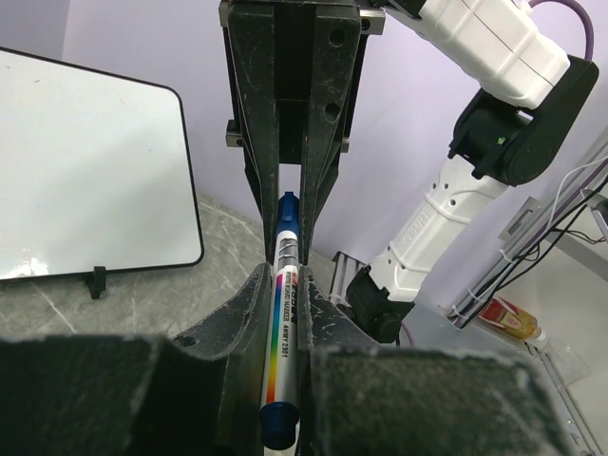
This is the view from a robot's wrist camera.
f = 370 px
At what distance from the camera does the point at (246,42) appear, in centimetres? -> 16.6 cm
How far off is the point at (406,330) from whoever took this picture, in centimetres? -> 70.7 cm
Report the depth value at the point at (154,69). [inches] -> 29.3 in
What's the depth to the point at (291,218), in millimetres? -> 187 mm
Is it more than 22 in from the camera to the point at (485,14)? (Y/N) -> N
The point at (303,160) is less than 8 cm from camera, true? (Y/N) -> N
